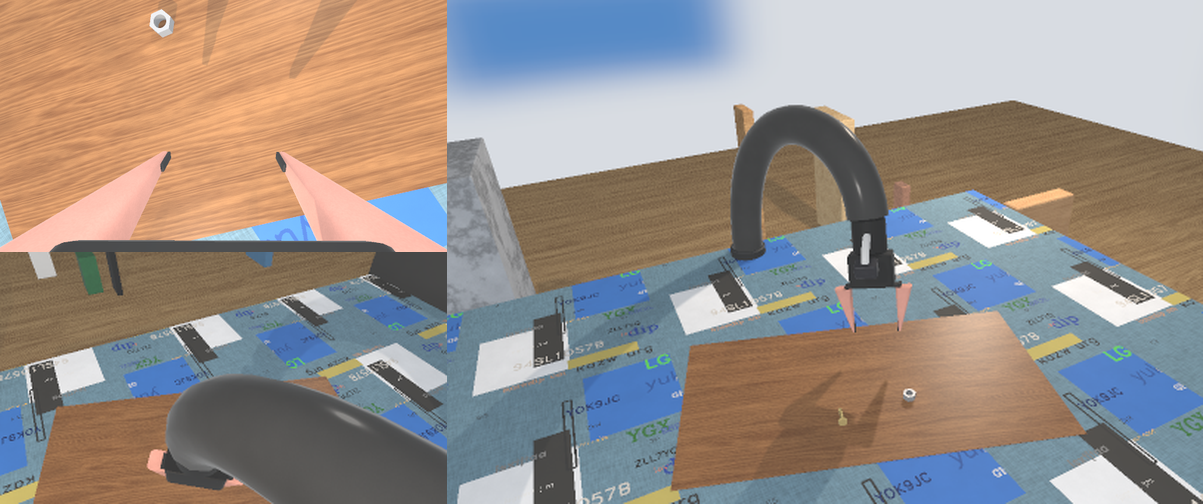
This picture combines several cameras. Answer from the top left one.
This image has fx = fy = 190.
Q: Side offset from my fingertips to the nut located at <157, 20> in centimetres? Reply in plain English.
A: About 6.5 cm to the left.
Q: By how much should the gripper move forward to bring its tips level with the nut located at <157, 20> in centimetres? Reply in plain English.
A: The nut located at <157, 20> is 8.2 cm ahead.
